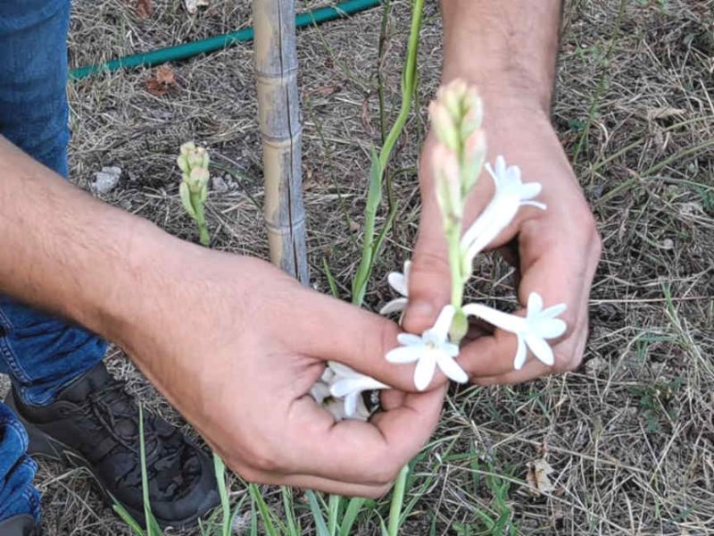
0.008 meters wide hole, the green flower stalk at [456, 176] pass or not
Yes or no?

No

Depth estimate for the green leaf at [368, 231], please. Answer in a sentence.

In this image, the depth of the green leaf at [368, 231] is roughly 0.800 meters.

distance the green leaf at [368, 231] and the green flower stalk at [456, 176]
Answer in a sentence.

The straight-line distance between the green leaf at [368, 231] and the green flower stalk at [456, 176] is 0.188 meters.

